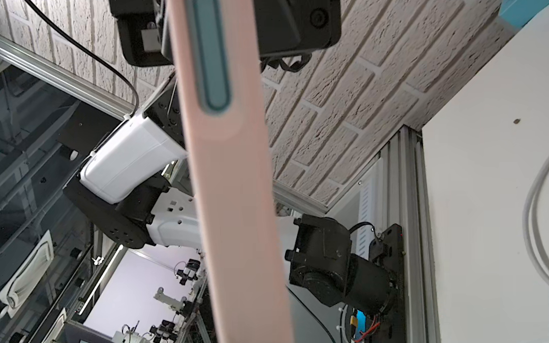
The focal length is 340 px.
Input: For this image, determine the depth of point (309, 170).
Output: 31.1 in, roughly.
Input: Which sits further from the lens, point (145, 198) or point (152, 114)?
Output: Point (145, 198) is deeper.
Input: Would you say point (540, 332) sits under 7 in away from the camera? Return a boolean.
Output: False
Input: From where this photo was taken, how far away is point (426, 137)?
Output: 22.2 in from the camera.
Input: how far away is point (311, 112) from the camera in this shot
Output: 27.0 in, roughly.
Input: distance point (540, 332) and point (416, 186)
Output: Around 11.3 in, point to point.
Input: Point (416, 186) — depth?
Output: 21.2 in from the camera.
